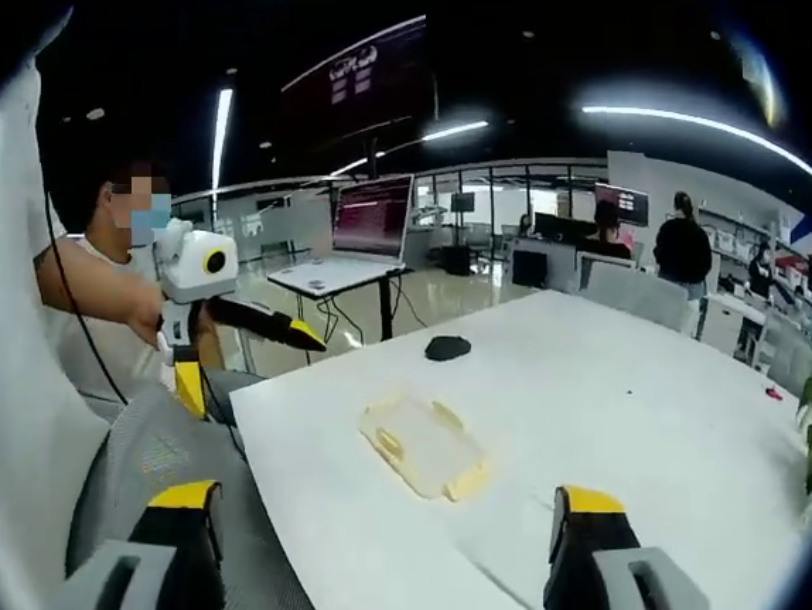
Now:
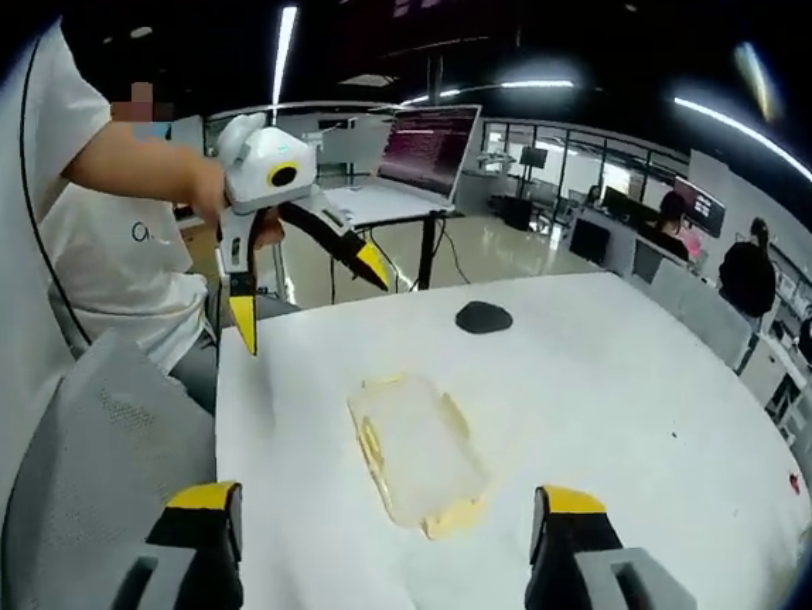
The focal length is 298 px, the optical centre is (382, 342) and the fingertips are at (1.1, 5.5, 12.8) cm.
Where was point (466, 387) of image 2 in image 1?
[449, 397]
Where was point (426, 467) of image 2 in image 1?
[434, 454]
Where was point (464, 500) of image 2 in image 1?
[472, 468]
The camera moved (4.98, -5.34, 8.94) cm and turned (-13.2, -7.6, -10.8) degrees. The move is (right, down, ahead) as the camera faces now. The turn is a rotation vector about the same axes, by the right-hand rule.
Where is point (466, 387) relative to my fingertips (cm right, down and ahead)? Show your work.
In image 1: (449, 397)
Lens distortion: small
Corrected for the turn = (449, 397) rotated by (13.2, 7.6, 10.8) degrees = (485, 344)
Parallax in y = 344 - 387 = -43 px
Pixels from centre = 344 - 342 = 2 px
Depth = (focal length · move down - pixels from centre · move ahead) / parallax = (298 · (-5.34) - 2 · 8.94) / (-43) = (-1591.32 - 17.88) / (-43) = -1609.2 / (-43) = 37.4 cm
Right of the camera ≈ 10.8 cm
Down from the camera ≈ 5.7 cm
Offset = (right, down, depth) - fingertips = (10.8, 5.7, 37.4) - (1.1, 5.5, 12.8) = (9.7, 0.2, 24.6) cm
Between the fingers? no
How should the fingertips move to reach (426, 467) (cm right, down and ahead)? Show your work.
In image 1: (434, 454)
Lens distortion: small
Corrected for the turn = (434, 454) rotated by (13.2, 7.6, 10.8) degrees = (456, 394)
Parallax in y = 394 - 467 = -73 px
Pixels from centre = 394 - 342 = 52 px
Depth = (focal length · move down - pixels from centre · move ahead) / parallax = (298 · (-5.34) - 52 · 8.94) / (-73) = (-1591.32 - 464.88) / (-73) = -2056.2 / (-73) = 28.2 cm
Right of the camera ≈ 4.4 cm
Down from the camera ≈ 12.7 cm
Offset = (right, down, depth) - fingertips = (4.4, 12.7, 28.2) - (1.1, 5.5, 12.8) = (3.3, 7.2, 15.4) cm
Between the fingers? no
